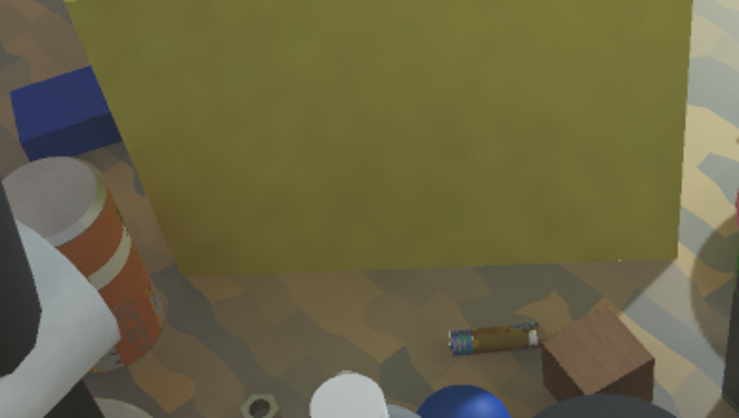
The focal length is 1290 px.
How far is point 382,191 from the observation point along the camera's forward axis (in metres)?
0.724

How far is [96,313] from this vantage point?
22.41 inches

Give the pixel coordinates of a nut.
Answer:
(256, 405)

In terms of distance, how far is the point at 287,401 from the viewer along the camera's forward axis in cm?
72.7

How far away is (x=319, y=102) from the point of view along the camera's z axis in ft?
2.208

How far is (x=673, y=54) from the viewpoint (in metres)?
0.630

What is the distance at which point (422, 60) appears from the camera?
2.116 ft
